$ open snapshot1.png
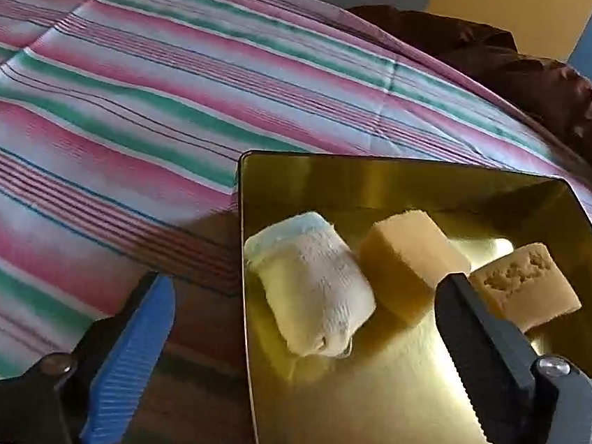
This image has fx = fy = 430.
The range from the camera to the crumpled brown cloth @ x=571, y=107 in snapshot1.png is 0.452 metres.
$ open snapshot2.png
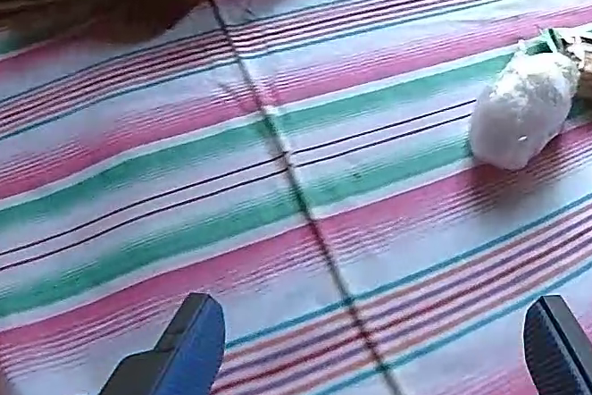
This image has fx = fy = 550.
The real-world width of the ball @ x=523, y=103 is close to 0.039 metres.
